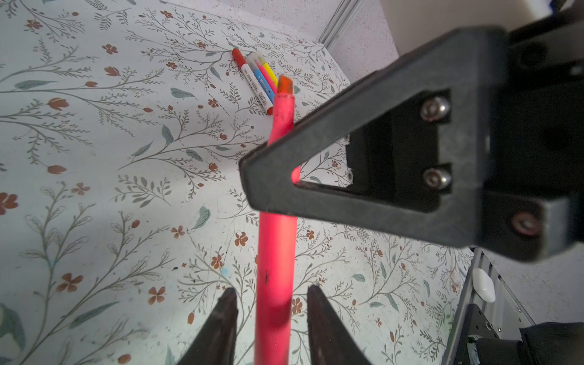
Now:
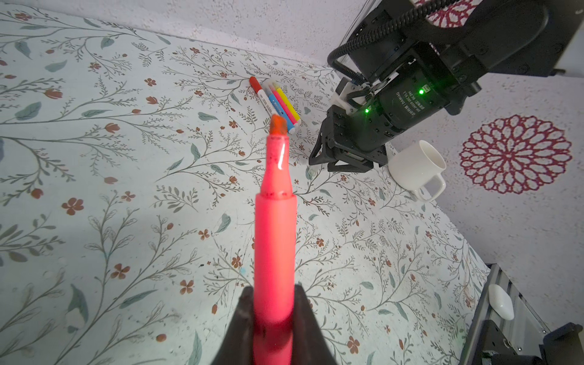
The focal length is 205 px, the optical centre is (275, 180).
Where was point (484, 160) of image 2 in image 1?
hidden
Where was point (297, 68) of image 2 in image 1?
[286, 43]
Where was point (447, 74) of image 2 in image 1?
moved
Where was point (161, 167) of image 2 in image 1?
[124, 152]
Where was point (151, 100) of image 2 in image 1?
[111, 71]
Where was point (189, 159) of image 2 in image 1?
[160, 143]
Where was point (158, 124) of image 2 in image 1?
[120, 101]
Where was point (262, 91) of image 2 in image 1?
[246, 66]
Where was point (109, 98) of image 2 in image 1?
[54, 66]
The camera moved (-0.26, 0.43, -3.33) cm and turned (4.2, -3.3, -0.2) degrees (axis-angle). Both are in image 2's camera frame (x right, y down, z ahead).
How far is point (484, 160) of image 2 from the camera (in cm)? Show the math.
Same point in image 1: hidden, so can't triangulate
Depth by eye: about 51.1 cm
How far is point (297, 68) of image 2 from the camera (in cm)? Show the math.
Same point in image 1: (286, 43)
Lens distortion: small, but non-square pixels can throw off triangulation
Depth by eye: about 60.4 cm
